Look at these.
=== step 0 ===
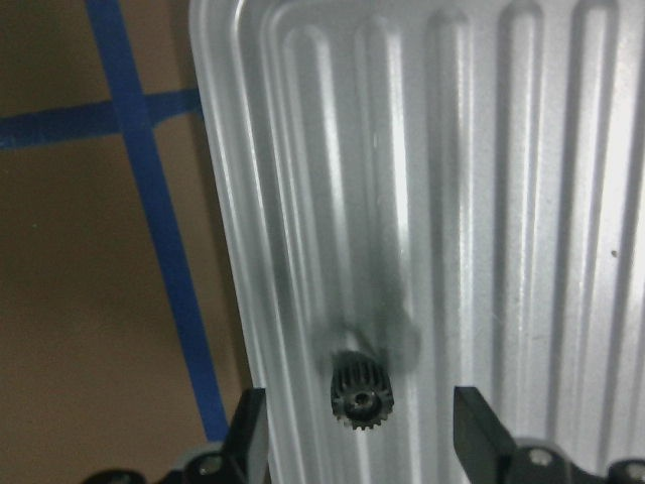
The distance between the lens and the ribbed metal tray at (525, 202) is 14.8 centimetres.
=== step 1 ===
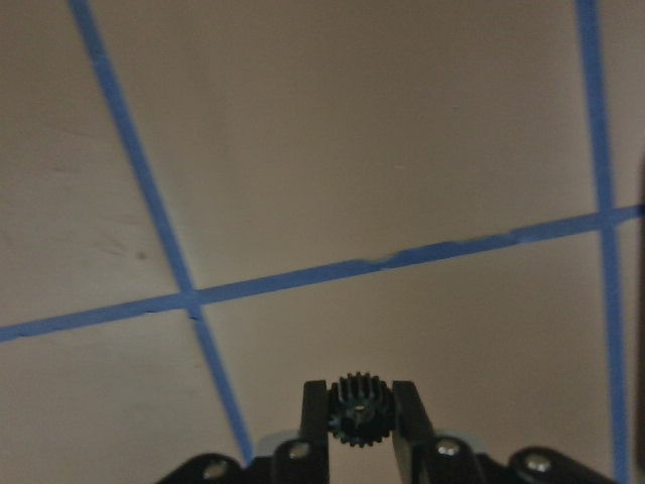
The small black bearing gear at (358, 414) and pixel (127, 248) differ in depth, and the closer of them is the small black bearing gear at (358, 414).
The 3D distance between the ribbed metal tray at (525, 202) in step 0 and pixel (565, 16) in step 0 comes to 5.4 centimetres.
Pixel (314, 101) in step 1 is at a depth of 24.2 centimetres.
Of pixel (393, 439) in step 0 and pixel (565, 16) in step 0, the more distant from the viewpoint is pixel (393, 439) in step 0.
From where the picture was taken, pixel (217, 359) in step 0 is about 17.3 centimetres away.
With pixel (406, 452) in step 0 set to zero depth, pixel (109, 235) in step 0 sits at -2.5 centimetres.
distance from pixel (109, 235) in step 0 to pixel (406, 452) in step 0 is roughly 13.7 centimetres
